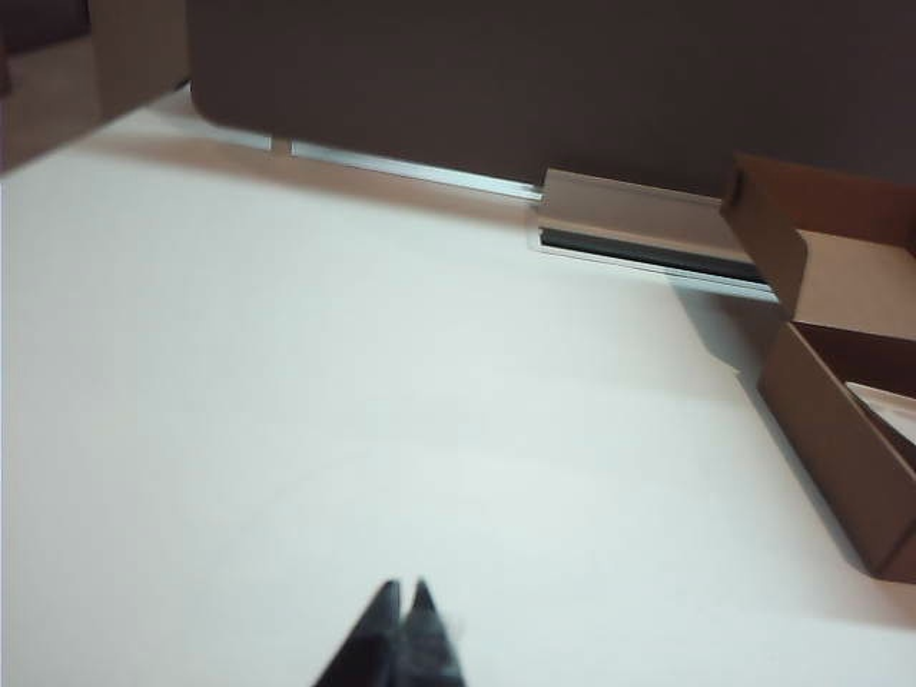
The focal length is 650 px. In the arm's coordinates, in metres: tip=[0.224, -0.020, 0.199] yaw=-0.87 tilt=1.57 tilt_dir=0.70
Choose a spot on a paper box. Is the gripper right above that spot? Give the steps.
Paper box: at (836, 442)
Going straight down, the gripper lands: below the picture
Gap right in the picture ≈ 0.271 m
Gap up in the picture ≈ 0.276 m
Picture right, in the arm's axes = (cos(yaw), sin(yaw)) = (cos(-0.87), sin(-0.87)) = (0.645, -0.764)
Picture up, in the arm's axes = (-sin(yaw), cos(yaw)) = (0.764, 0.645)
Move = gap right × picture right + gap up × picture up = 0.271 × (0.645, -0.764) + 0.276 × (0.764, 0.645) = (0.386, -0.029) m
New position = tip + move = (0.224, -0.020) + (0.386, -0.029) = (0.610, -0.049) m
Length of the move = √(0.386² + (-0.029)²) = 0.387 m
Lined up (within 0.02 m)? 0.387 ≥ 0.02, so no
